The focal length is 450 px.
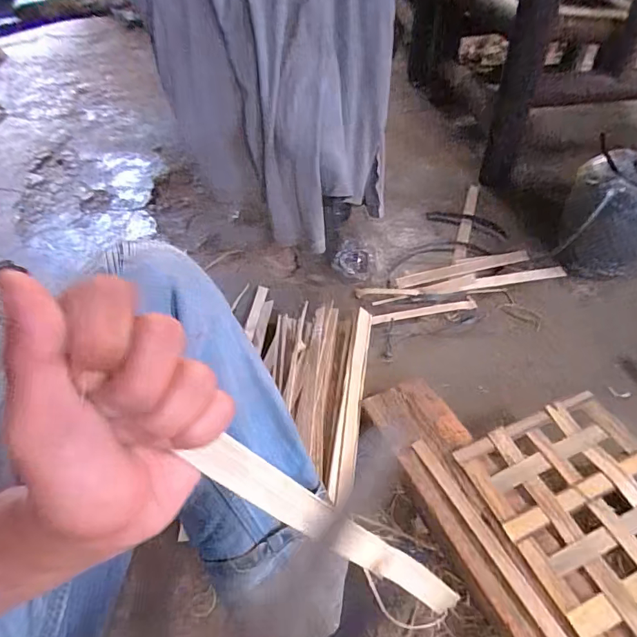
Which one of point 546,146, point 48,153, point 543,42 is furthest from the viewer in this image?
point 48,153

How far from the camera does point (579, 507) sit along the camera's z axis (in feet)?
1.749

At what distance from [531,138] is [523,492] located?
94.3cm

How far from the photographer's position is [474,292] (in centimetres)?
87.6

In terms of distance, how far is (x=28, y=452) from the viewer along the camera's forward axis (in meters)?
0.160

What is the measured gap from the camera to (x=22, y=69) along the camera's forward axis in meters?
1.965

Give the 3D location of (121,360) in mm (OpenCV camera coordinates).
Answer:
(-75, 17, 174)

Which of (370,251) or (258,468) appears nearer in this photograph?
(258,468)

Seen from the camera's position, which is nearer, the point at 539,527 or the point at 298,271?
the point at 539,527

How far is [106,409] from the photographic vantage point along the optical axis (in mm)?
177

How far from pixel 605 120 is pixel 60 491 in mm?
1325

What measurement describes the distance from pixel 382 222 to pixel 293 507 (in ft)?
2.977

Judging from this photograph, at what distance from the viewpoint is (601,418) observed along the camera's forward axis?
2.006 ft

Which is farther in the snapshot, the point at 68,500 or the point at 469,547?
the point at 469,547

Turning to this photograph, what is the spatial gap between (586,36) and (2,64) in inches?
86.00

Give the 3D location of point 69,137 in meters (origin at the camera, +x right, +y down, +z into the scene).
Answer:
(-0.798, -0.577, 1.520)

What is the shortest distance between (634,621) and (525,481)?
0.171m

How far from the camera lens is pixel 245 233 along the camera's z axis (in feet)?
3.749

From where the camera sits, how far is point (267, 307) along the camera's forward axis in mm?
914

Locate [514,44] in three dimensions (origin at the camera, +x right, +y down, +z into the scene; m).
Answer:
(0.450, -0.619, 1.065)

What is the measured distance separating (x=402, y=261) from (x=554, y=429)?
48.7 centimetres

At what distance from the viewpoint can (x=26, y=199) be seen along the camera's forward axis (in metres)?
1.260

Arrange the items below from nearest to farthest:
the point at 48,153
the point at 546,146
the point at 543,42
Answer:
the point at 543,42 < the point at 546,146 < the point at 48,153
